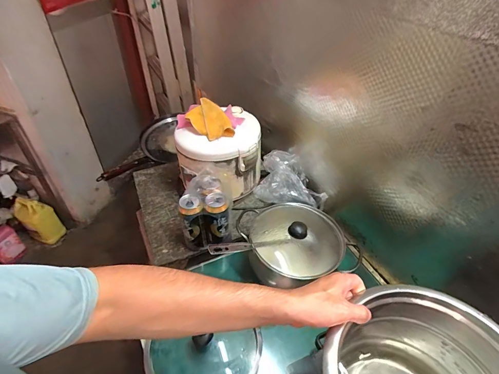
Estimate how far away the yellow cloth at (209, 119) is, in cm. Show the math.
Opposite edges: (200, 99), (234, 134)
Real span: about 14.0 cm
Span in pixels = sqrt((234 - 200)^2 + (134 - 99)^2) = 49 px
Focal length: about 310 px
Distance from the camera = focal length * real span / span in pixels = 310 * 14.0 / 49 = 88.6 cm
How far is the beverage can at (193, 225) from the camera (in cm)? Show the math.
Opposite edges: (188, 193), (196, 249)
Real span: about 15.3 cm
Span in pixels = sqrt((196 - 188)^2 + (249 - 193)^2) = 57 px
Distance from the camera = focal length * real span / span in pixels = 310 * 15.3 / 57 = 83.2 cm
